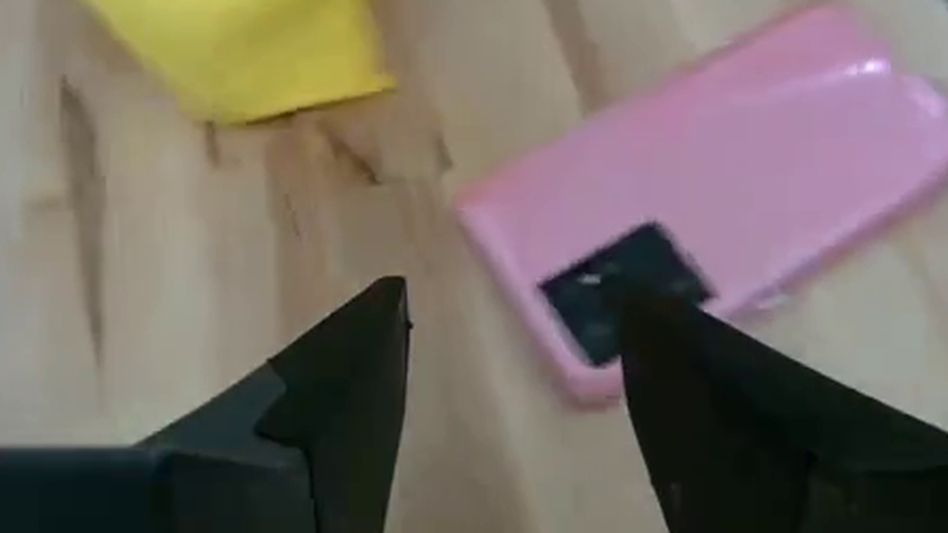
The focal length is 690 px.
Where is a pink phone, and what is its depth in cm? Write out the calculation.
Location: (739, 170)
Edge pixels: (661, 86), (786, 288)
Span in the image = √((786 − 661)² + (288 − 86)²) = 238 px
Real span ≈ 7.1 cm
Distance = focal length × real span ÷ span in the image = 690 × 7.1 ÷ 238 = 20.6 cm
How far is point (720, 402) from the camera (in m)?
0.072
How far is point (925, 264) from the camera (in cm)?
19.4
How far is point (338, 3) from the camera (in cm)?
20.4
